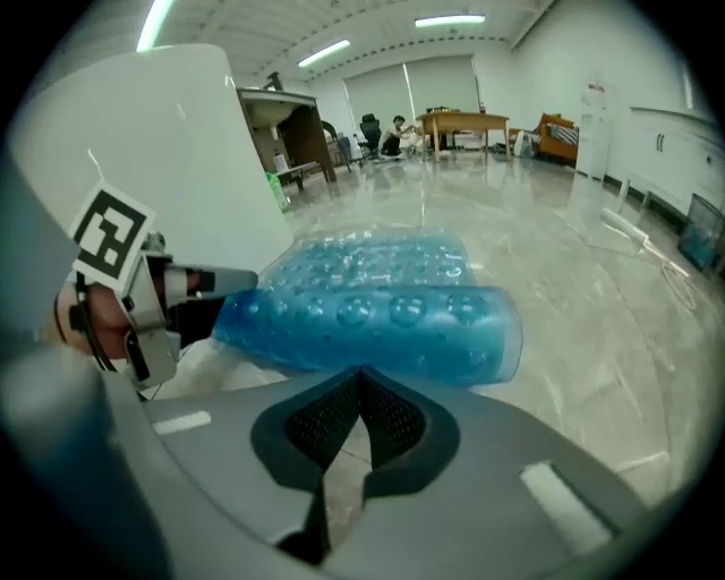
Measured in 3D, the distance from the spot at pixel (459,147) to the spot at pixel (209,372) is 4.846 m.
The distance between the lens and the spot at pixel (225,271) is 0.153 m.
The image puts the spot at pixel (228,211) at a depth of 0.290 m.
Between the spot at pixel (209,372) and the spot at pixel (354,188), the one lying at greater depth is the spot at pixel (354,188).
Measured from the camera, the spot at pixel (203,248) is 0.259 m away.
